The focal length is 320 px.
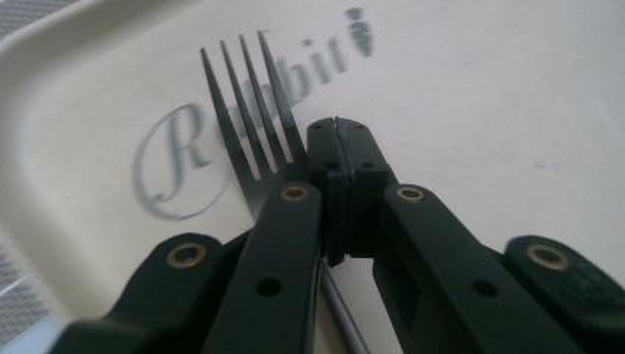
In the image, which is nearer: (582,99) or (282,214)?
(282,214)

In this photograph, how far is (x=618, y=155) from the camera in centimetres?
13.6

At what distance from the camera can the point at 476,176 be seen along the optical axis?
121mm

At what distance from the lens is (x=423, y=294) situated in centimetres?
6.1

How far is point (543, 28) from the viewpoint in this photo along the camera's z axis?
13.8 cm

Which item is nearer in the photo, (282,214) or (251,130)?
(282,214)

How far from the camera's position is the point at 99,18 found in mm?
97

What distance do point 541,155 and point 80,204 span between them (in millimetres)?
166

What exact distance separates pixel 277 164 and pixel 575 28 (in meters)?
0.148

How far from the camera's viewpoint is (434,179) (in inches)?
4.62

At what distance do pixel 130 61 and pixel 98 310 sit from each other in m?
0.076

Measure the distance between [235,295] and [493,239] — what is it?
0.341ft

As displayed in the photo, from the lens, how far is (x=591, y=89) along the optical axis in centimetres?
13.9

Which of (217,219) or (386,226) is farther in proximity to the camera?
(217,219)

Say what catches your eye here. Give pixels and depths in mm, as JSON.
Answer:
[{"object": "fork", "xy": [251, 139], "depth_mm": 107}]

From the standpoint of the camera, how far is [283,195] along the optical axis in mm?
81

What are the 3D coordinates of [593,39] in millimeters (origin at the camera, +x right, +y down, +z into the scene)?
(126, -62, 143)

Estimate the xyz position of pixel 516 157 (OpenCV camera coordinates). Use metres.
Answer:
(0.081, -0.008, 0.126)
